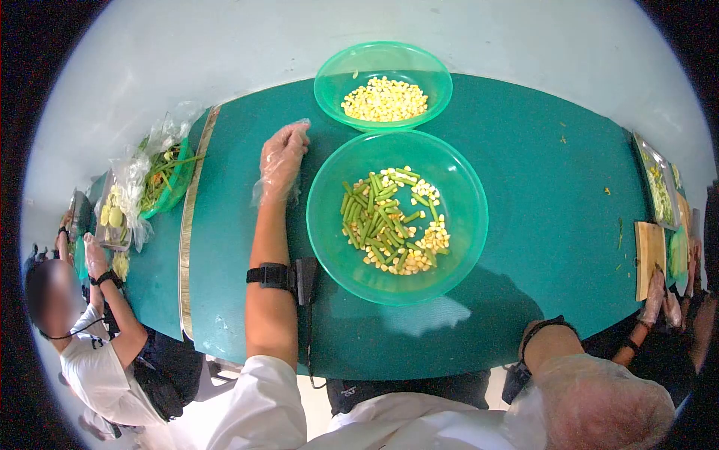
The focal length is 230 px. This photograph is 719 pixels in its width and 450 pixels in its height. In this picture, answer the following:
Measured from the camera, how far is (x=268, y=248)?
1.009 feet

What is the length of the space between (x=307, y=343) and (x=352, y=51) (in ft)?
1.792

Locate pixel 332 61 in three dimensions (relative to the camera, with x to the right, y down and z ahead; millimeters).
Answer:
(-74, -328, 330)

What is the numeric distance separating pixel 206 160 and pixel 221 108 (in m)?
0.159

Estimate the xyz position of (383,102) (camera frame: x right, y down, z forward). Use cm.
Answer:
(2.2, -25.5, 37.9)

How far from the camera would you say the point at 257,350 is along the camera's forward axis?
26.7cm

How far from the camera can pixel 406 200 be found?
0.356 metres

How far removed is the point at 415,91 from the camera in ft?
1.261

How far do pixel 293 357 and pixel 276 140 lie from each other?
32.9cm

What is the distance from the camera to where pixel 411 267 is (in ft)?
1.106

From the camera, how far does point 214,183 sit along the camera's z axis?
39.5 centimetres

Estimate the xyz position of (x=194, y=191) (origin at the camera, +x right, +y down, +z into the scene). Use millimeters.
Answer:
(-406, -107, 401)

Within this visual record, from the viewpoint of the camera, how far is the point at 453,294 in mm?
331

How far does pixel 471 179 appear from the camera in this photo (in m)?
0.288

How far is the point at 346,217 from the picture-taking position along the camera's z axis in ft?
1.138
